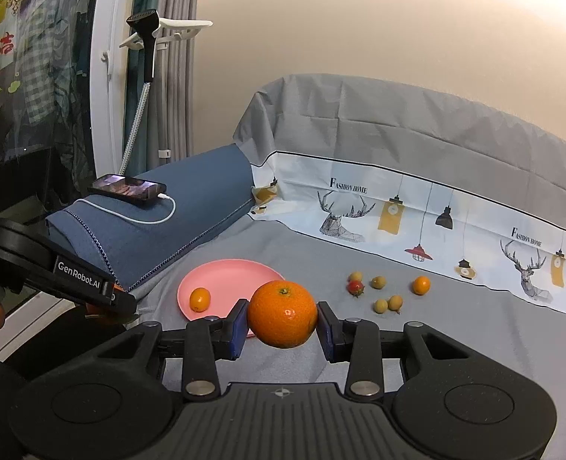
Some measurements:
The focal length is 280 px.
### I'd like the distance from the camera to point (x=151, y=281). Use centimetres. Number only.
45.4

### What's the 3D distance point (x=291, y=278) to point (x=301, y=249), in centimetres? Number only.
11.4

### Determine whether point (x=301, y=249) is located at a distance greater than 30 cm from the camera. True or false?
True.

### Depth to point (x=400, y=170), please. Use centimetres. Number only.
72.5

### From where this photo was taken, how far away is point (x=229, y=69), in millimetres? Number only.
1003

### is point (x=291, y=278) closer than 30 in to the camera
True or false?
True.

